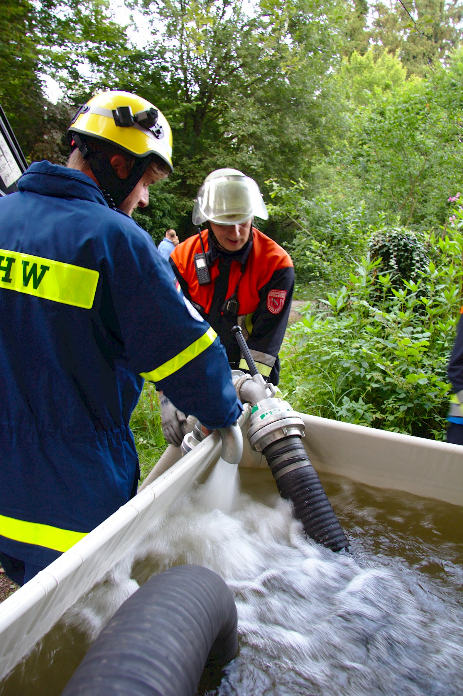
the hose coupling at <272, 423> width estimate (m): 0.16
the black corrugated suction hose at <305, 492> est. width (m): 0.10
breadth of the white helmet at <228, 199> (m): 0.27
